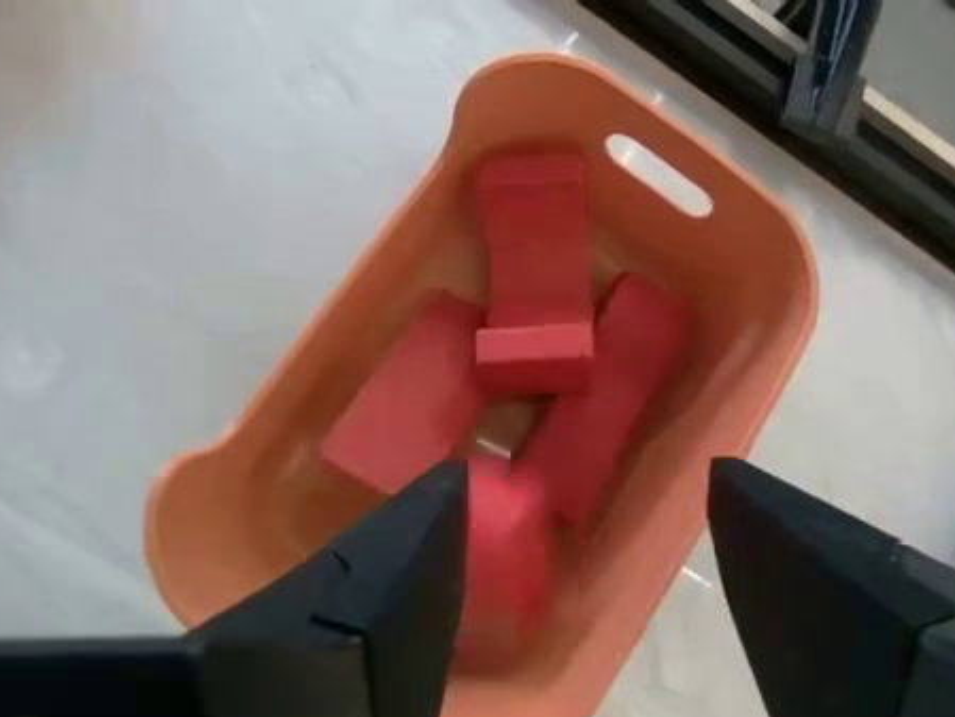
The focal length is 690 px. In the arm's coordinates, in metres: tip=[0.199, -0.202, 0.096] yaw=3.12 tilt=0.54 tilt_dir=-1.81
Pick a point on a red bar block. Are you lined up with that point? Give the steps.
Red bar block: pixel (509, 554)
Going straight down, the gripper lands at: (541, 496)
Error right in the image ≈ -0.009 m
Error up in the image ≈ -0.015 m
Image right, in the arm's axes = (cos(yaw), sin(yaw)) = (cos(3.12), sin(3.12)) = (-1.000, 0.022)
Image up, in the arm's axes = (-sin(yaw), cos(yaw)) = (-0.022, -1.000)
Move = error right * image right + error up * image up = -0.009 * (-1.000, 0.022) + (-0.015) * (-0.022, -1.000) = (0.009, 0.015) m
New position = tip + move = (0.199, -0.202) + (0.009, 0.015) = (0.208, -0.187) m
Distance to move = sqrt(0.009^2 + 0.015^2) = 0.017 m
Lined up (within 0.02 m)? 0.017 < 0.02, so yes
